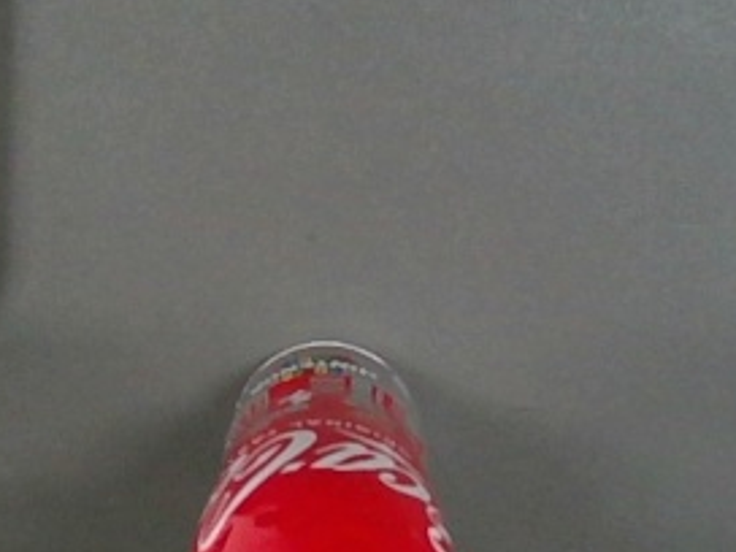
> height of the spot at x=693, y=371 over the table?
~0.0 cm.
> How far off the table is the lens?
~28.4 cm.
